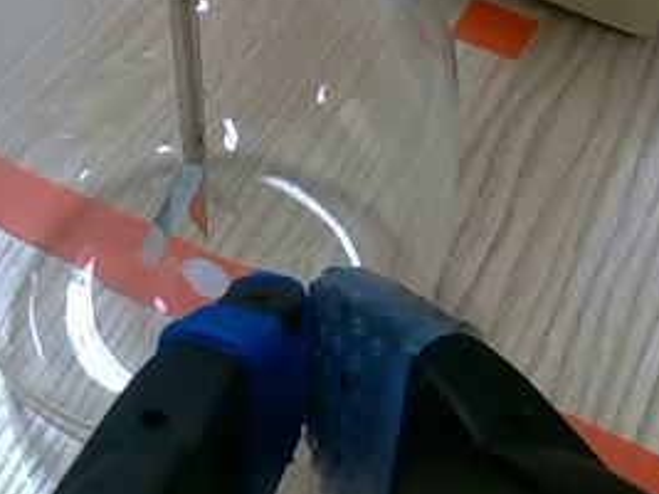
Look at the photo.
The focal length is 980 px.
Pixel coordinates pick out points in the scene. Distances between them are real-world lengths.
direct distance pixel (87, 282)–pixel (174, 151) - 2.6 cm
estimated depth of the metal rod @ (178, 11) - 12.4 cm
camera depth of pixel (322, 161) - 14.9 cm
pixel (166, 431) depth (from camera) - 8.6 cm
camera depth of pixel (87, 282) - 14.4 cm
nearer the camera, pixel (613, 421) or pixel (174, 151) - pixel (174, 151)
